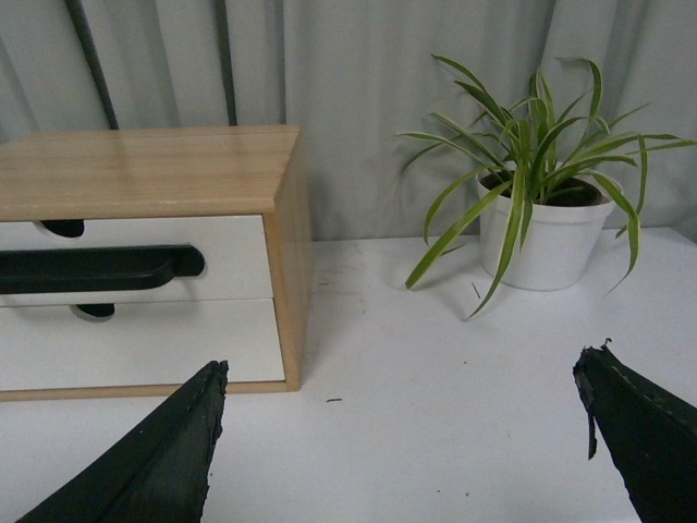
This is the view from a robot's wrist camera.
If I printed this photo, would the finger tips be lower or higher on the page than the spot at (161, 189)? In the photo, the finger tips appear lower than the spot at (161, 189).
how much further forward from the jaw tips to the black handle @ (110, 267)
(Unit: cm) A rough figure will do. Something like 21 cm.
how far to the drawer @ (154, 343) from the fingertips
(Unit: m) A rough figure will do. Close to 0.36 m.
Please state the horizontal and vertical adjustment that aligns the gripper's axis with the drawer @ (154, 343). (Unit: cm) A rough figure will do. The sideways and vertical offset from the gripper's axis to the drawer @ (154, 343) is 19 cm to the left and 19 cm down.
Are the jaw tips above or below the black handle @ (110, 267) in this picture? The jaw tips appear below the black handle @ (110, 267) in the picture.
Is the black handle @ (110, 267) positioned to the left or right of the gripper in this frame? left
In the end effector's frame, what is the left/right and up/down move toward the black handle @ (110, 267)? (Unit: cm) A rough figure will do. Shift 19 cm to the left and 10 cm down.
